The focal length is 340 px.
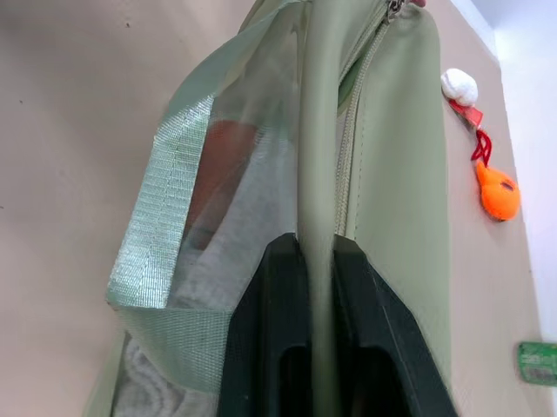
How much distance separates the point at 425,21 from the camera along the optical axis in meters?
0.150

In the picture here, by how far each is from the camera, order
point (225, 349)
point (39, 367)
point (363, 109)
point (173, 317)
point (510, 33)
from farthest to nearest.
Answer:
point (510, 33) > point (39, 367) > point (363, 109) > point (173, 317) > point (225, 349)

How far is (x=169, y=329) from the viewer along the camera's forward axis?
0.088 metres

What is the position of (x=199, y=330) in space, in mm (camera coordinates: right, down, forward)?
(-19, 30, 86)

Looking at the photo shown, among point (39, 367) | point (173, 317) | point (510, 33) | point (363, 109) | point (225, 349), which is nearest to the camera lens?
point (225, 349)

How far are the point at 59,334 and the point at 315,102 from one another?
17.0cm

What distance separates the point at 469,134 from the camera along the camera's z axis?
1.891 ft

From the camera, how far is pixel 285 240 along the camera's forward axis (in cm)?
8.0

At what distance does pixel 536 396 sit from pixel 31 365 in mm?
591

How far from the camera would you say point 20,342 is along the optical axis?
161 millimetres

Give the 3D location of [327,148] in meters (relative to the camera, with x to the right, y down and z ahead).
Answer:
(0.013, -0.015, 0.084)

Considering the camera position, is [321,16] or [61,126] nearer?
[321,16]

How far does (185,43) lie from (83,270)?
187 millimetres

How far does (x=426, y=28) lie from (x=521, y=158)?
2.162 feet

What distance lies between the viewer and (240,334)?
63 mm

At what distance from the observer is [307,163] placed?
8.2 centimetres

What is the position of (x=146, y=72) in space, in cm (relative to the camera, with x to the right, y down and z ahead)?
(-9.1, -9.6, 24.0)

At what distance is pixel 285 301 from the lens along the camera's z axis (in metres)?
0.064

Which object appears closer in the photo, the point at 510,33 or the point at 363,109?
the point at 363,109

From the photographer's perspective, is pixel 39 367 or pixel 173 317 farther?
pixel 39 367

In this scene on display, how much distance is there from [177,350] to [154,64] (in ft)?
0.720

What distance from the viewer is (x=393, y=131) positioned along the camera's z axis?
13.0 cm

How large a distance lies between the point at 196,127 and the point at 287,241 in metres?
0.083
